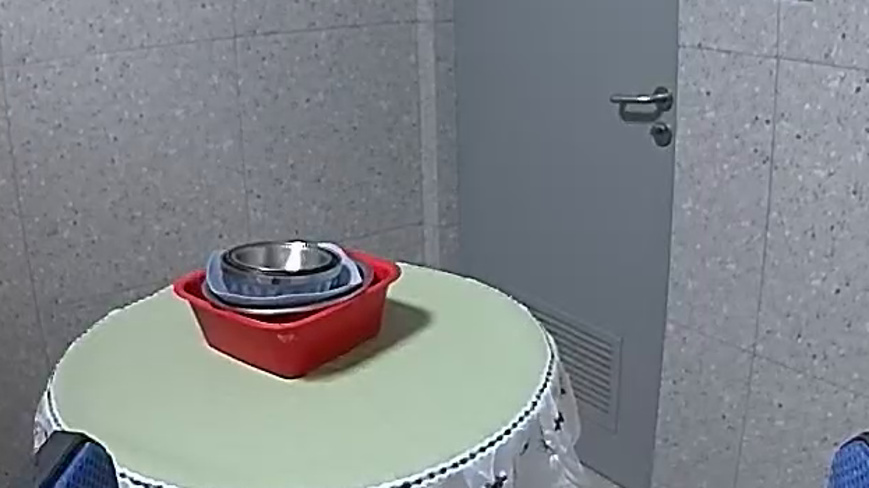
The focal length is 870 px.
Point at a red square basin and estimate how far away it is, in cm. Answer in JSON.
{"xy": [290, 322], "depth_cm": 90.0}
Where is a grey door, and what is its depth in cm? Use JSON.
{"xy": [569, 27], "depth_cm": 202.9}
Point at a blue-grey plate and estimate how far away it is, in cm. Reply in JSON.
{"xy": [216, 283], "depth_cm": 95.9}
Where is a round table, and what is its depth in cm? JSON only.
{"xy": [304, 424], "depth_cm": 84.0}
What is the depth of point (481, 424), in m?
0.847
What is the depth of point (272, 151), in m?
2.246
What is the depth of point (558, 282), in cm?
225.5
